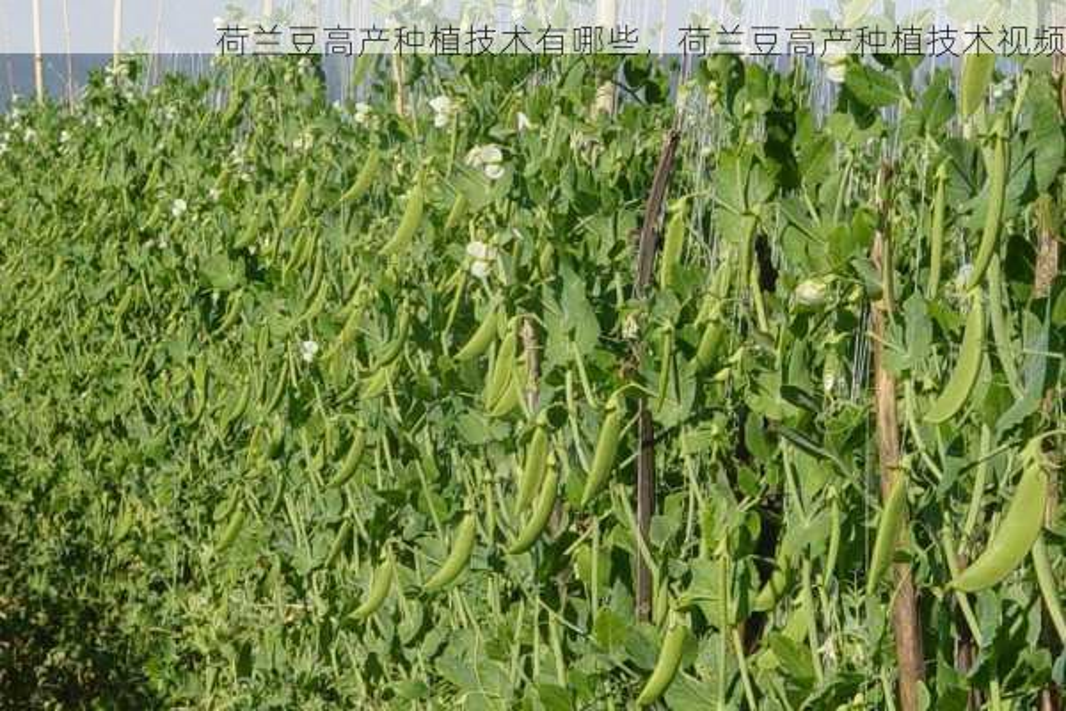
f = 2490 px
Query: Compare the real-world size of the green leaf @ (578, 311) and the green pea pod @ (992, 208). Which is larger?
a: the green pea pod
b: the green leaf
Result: a
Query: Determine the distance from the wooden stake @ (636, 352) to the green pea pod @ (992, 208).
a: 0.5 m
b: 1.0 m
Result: a
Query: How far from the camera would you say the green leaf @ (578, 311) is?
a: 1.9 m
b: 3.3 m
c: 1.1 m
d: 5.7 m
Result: a
